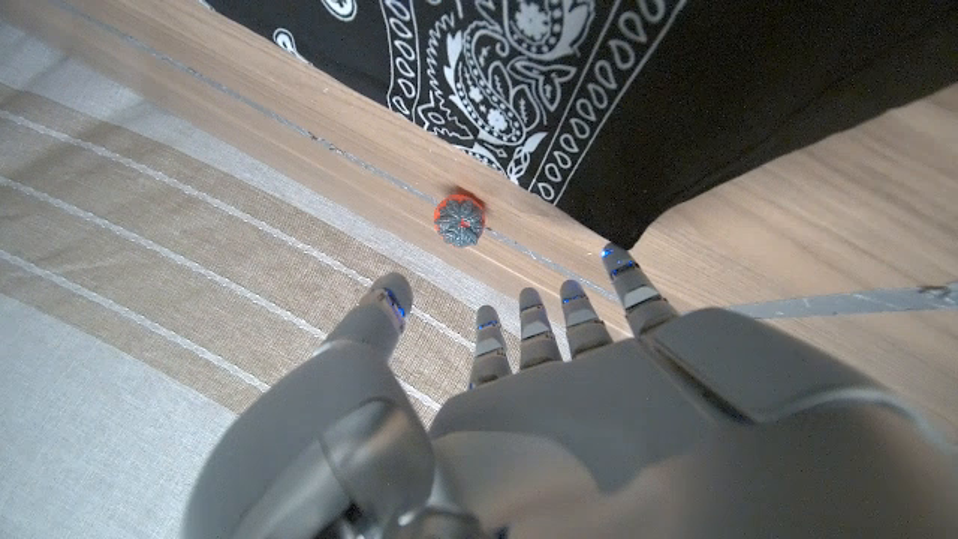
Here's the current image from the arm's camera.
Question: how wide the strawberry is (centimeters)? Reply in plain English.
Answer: Somewhere near 4.1 cm.

